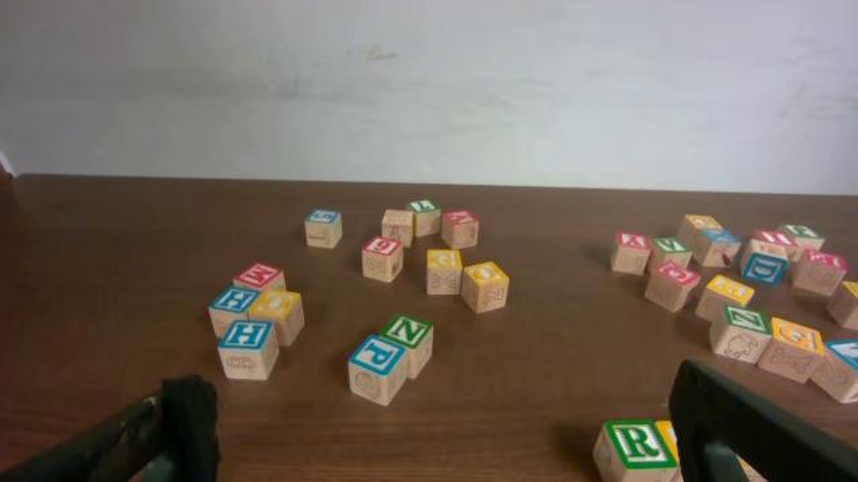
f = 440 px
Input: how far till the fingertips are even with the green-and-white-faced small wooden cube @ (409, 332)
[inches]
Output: 7.2 in along the approach axis.
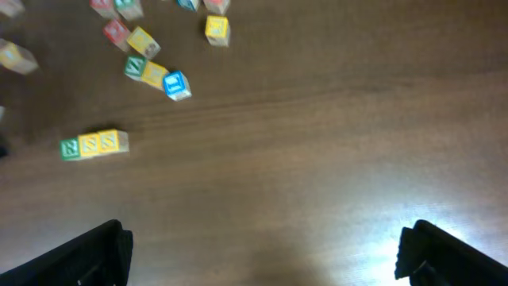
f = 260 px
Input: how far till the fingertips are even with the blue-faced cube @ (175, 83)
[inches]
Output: 12.3 in along the approach axis.
